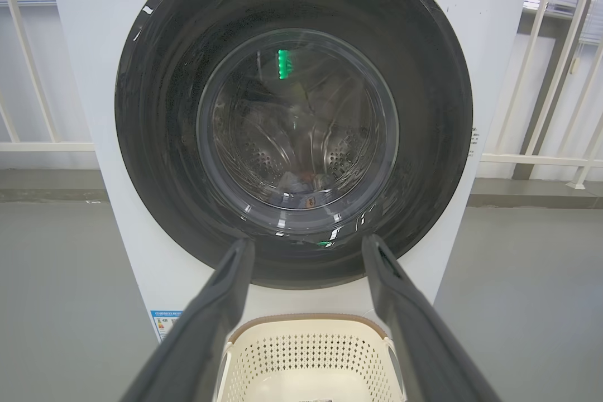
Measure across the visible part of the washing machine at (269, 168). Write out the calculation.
Physical size: about 56.4 cm
Opposite edges: (100, 168), (475, 168)
Apparent size = 475 - 100 = 375 px
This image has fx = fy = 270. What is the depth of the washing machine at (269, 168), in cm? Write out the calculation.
Depth = focal length * physical size / apparent size = 270 * 56.4 / 375 = 40.6 cm
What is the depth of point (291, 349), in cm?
53.3
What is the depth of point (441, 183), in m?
0.389
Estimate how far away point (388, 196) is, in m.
0.416
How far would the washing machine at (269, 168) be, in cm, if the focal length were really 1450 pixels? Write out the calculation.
Depth = focal length * physical size / apparent size = 1450 * 56.4 / 375 = 218.1 cm
